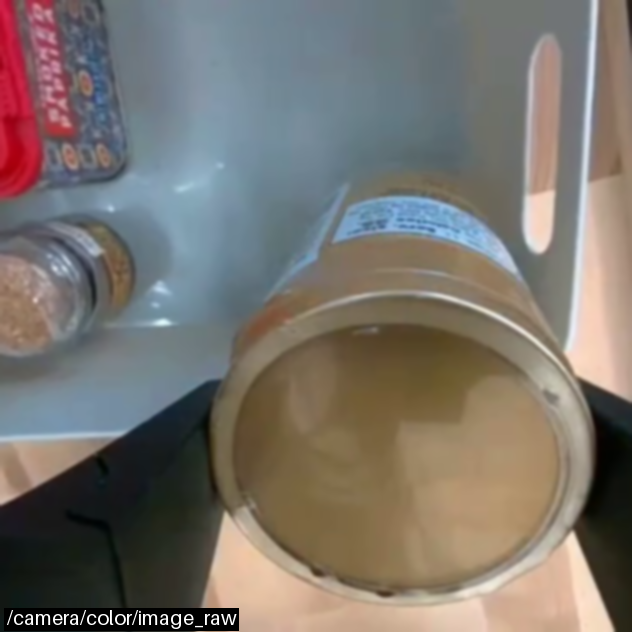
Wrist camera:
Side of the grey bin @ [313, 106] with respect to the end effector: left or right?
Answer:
Left.
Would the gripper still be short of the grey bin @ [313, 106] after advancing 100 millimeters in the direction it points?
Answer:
Yes.
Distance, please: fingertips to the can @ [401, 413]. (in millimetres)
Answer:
26 millimeters.
